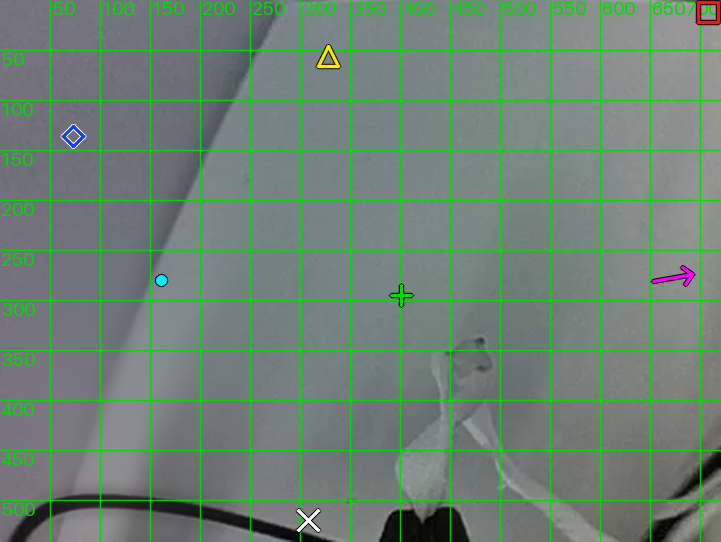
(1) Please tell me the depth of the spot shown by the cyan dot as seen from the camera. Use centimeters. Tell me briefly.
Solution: I'd estimate 63.9cm.
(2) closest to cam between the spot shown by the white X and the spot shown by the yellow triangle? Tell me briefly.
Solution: The spot shown by the white X, I think.
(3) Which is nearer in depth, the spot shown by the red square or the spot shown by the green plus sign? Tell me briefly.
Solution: The spot shown by the red square sits closer.
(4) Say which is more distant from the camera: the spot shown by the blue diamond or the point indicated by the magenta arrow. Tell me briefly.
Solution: The spot shown by the blue diamond is further.
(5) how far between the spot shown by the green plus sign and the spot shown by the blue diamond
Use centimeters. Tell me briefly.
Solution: Estimated: 34.6cm.
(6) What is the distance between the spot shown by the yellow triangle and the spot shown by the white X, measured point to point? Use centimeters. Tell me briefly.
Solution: approx 39.7cm
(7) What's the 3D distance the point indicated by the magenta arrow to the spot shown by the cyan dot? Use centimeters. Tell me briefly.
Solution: ~50.6cm
